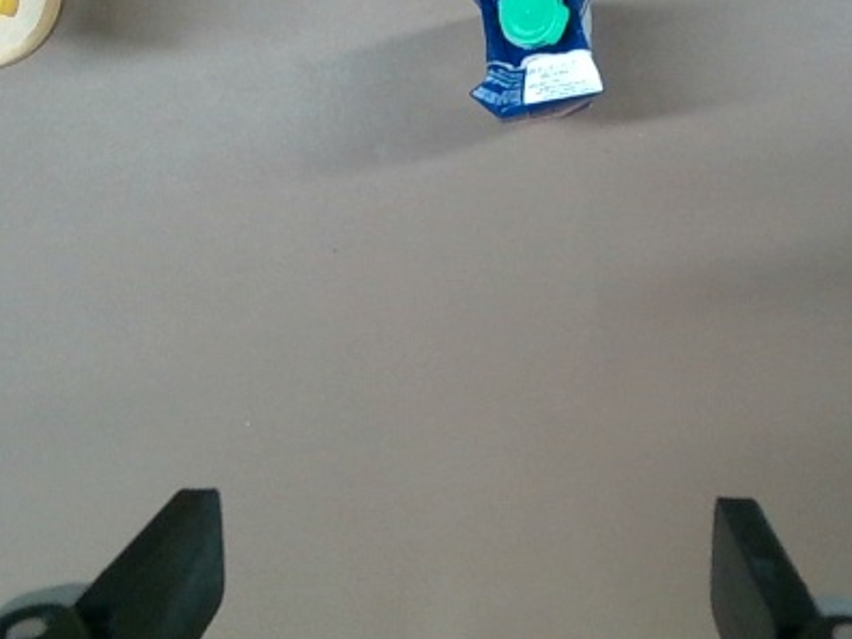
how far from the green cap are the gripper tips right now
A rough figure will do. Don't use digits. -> Eleven inches.
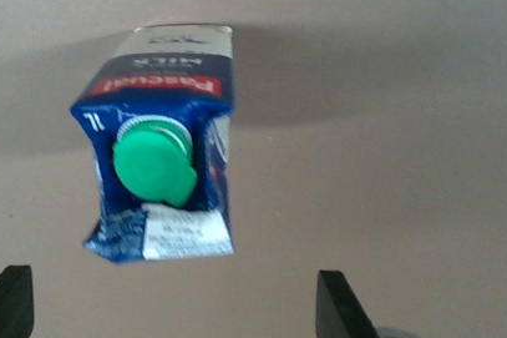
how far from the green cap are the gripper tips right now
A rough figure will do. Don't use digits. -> Two inches.
